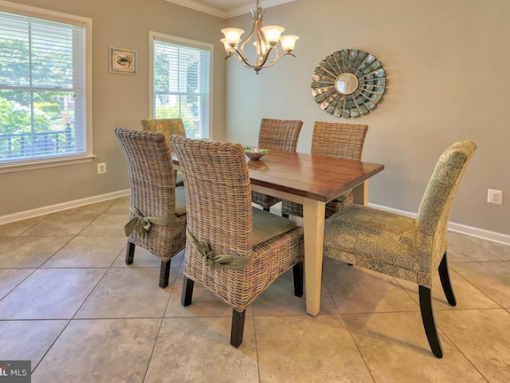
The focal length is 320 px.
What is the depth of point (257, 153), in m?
2.44
